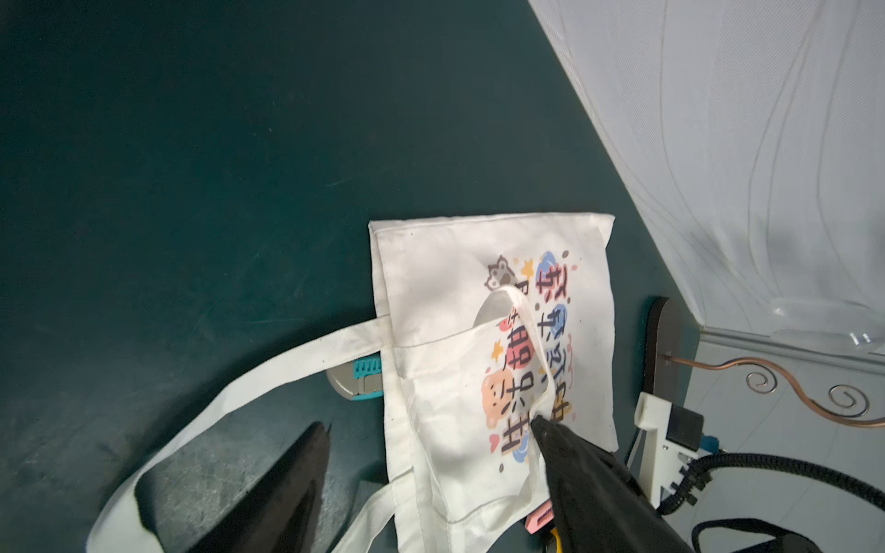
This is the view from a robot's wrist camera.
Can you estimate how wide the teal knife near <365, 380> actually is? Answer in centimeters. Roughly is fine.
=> That'd be about 4 cm.
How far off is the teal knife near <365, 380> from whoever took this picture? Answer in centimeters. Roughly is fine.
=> That's 26 cm.
